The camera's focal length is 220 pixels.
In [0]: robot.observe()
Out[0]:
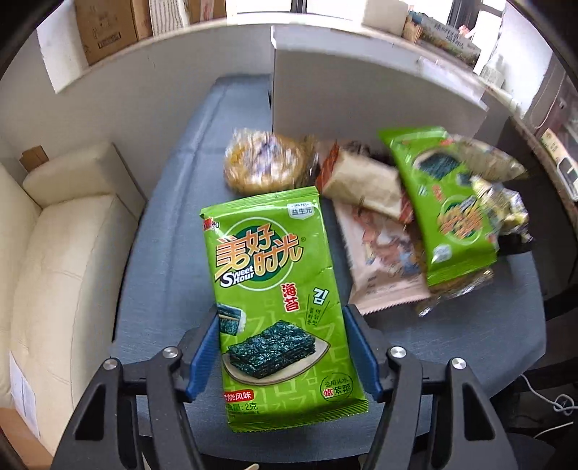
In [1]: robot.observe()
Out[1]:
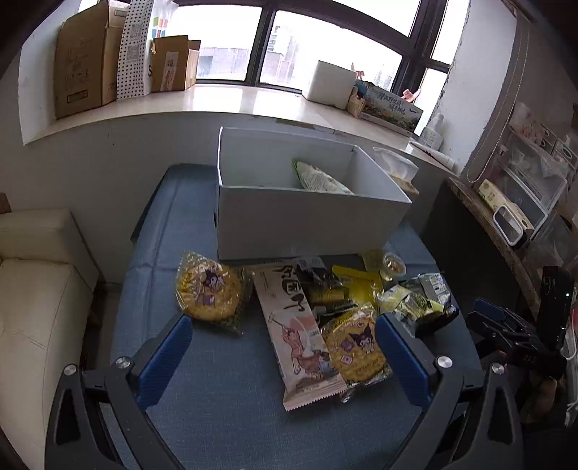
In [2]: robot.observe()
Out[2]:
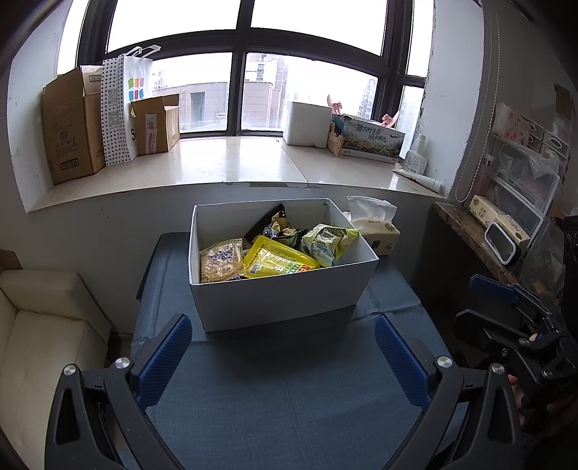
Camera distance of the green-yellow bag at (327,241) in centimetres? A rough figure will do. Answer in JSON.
{"answer_cm": 38}

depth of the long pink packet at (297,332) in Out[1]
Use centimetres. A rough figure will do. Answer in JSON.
{"answer_cm": 23}

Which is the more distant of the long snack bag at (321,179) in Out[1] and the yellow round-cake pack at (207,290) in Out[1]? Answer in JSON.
{"answer": "long snack bag"}

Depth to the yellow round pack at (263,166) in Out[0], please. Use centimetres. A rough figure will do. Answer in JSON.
{"answer_cm": 20}

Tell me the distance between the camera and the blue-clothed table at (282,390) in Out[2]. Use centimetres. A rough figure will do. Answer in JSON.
{"answer_cm": 27}

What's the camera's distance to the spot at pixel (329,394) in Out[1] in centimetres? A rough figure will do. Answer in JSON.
{"answer_cm": 19}

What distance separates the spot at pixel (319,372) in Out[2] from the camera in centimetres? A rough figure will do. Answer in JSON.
{"answer_cm": 30}

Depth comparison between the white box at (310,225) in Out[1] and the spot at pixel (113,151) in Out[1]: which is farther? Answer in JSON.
{"answer": "spot at pixel (113,151) in Out[1]"}

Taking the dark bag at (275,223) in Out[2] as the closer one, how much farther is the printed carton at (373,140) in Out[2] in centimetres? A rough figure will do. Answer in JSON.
{"answer_cm": 33}

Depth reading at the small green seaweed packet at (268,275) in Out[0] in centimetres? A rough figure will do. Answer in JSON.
{"answer_cm": 11}

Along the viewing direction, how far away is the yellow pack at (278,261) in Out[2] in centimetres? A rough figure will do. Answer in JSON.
{"answer_cm": 38}

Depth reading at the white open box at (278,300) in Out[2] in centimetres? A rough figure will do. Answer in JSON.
{"answer_cm": 32}

